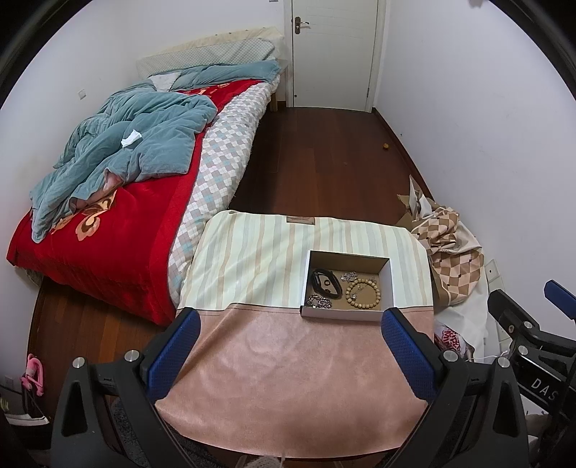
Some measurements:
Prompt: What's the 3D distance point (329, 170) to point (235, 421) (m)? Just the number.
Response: 1.413

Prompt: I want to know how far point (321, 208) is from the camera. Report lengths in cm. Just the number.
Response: 120.3

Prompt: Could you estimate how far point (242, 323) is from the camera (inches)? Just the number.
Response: 16.6

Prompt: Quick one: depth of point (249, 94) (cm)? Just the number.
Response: 110.8

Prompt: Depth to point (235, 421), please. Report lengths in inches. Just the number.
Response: 12.2

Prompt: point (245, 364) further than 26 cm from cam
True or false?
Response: true

